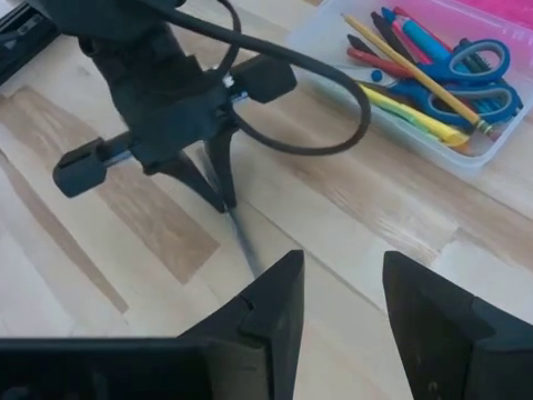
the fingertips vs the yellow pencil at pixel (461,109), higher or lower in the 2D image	lower
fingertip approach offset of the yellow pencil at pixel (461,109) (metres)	0.198
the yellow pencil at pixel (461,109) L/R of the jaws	right
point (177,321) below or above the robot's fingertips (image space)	below
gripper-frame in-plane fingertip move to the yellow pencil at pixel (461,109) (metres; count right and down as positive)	(0.109, -0.024)
